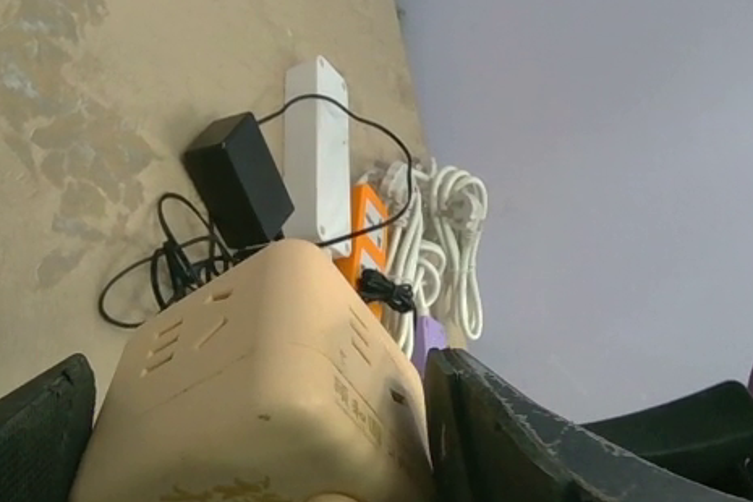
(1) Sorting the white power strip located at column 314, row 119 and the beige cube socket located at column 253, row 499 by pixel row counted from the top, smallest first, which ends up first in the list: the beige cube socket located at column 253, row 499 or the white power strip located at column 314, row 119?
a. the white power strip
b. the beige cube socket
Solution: a.
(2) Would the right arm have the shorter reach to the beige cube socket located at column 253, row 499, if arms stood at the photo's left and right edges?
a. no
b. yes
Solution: a.
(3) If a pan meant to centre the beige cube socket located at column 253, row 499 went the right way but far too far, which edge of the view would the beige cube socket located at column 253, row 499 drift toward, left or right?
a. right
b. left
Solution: a.
